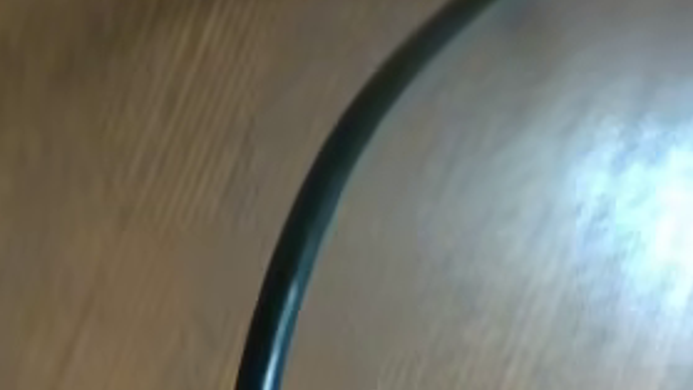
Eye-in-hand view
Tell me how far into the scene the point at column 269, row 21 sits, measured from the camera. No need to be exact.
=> 21 centimeters
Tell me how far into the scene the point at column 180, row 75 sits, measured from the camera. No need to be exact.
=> 21 centimeters
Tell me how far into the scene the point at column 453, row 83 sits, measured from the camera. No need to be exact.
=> 23 centimeters
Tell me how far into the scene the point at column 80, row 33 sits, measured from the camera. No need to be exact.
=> 20 centimeters
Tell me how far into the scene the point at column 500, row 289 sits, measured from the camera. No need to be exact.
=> 23 centimeters
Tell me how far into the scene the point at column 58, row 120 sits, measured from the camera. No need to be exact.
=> 20 centimeters
